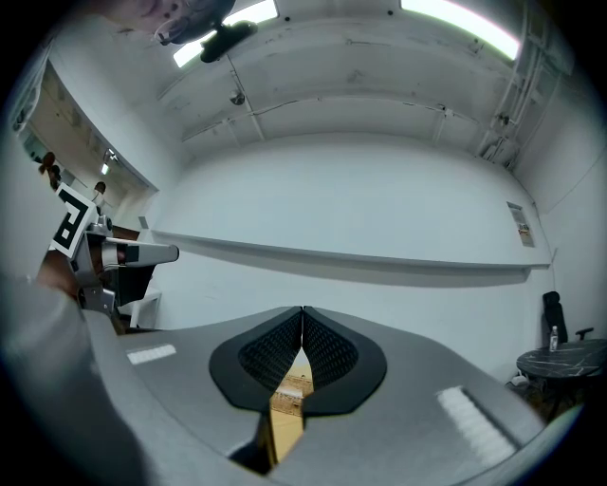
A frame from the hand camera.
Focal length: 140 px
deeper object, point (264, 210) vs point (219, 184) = Point (219, 184).
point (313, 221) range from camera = 1.03 m.
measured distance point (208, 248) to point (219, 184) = 0.77 m.
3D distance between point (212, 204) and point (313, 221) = 1.13 m.
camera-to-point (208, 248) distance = 1.32 m.
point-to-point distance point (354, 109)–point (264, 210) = 1.50 m.
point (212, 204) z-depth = 1.37 m.
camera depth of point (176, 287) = 1.19 m.
